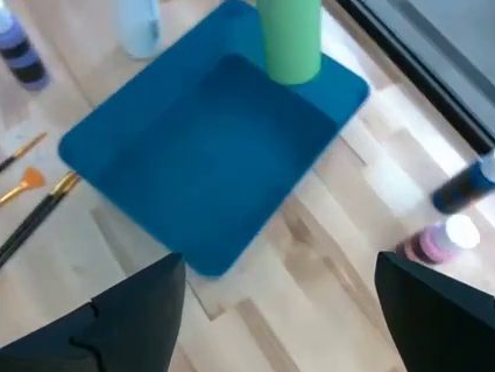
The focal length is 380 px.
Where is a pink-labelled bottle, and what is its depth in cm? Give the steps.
Position in the image: (451, 237)
Edges: (429, 227), (446, 260)
Apparent size = √((446 − 429)² + (260 − 227)²) = 37 px
Actual size ≈ 3.0 cm
Distance from the camera = focal length × actual size / apparent size = 380 × 3.0 / 37 = 30.8 cm
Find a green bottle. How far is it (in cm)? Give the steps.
Position in the image: (298, 18)
Edges: (264, 42), (319, 42)
Apparent size = 319 − 264 = 55 px
Actual size ≈ 4.4 cm
Distance from the camera = focal length × actual size / apparent size = 380 × 4.4 / 55 = 30.4 cm
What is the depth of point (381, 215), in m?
0.404
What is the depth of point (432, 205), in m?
0.414
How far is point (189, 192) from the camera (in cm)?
39.0
